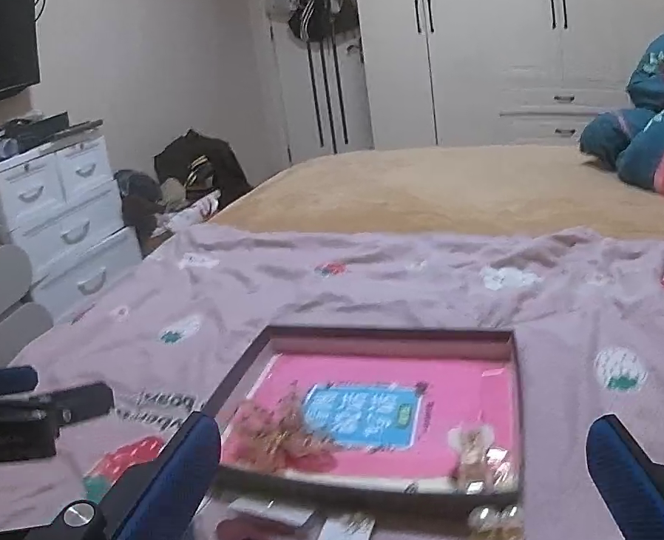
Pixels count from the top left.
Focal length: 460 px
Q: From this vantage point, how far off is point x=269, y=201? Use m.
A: 1.29 meters
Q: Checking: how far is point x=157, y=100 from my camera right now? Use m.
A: 2.37 meters
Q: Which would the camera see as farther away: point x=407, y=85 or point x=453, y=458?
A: point x=407, y=85
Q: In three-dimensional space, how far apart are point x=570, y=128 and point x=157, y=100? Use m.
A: 2.43 meters
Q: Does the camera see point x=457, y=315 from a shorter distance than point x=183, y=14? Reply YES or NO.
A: YES
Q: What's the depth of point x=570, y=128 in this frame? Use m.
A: 2.35 meters
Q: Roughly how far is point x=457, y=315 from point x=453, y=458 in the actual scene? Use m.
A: 0.23 meters
